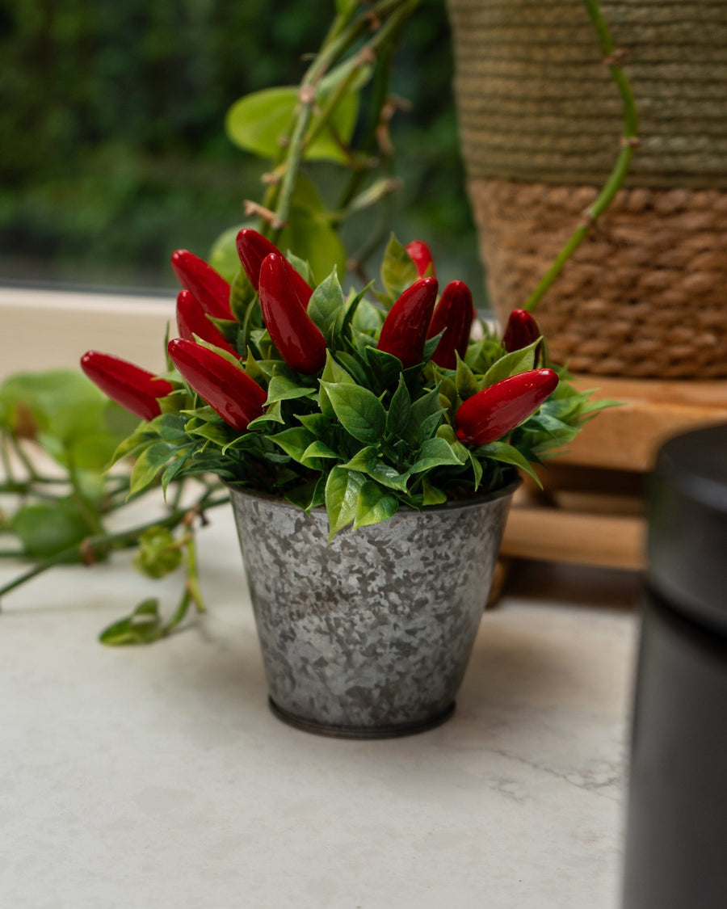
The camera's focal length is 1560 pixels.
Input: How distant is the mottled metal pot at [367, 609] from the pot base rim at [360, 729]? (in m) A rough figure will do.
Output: 0.06 meters
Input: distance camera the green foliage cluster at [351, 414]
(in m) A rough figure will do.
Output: 0.53 meters
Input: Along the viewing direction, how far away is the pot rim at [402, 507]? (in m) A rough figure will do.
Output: 0.55 meters
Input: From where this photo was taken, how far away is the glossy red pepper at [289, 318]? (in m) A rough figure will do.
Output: 0.54 meters
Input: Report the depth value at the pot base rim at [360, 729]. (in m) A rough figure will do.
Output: 0.59 meters
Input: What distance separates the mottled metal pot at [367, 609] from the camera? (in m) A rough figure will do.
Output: 0.56 meters
